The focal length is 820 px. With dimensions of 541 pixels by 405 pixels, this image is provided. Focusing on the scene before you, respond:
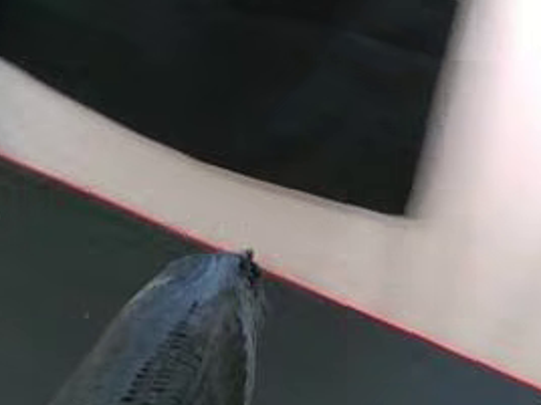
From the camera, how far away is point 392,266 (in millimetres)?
908

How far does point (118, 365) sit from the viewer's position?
0.07 m

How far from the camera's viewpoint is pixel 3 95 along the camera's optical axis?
1045 millimetres

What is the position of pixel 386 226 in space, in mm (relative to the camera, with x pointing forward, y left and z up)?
(880, -127, -26)

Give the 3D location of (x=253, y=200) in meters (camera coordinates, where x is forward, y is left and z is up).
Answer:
(0.946, 0.017, 0.003)

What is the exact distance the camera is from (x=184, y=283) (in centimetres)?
8.9

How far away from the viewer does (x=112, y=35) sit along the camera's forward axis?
875 millimetres

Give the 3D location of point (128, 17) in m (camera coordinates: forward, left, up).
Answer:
(0.853, 0.144, 0.192)

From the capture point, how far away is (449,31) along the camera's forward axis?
0.68 meters

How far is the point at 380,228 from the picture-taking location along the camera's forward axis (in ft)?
2.90

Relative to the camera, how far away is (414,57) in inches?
27.92

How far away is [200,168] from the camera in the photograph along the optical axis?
951 millimetres
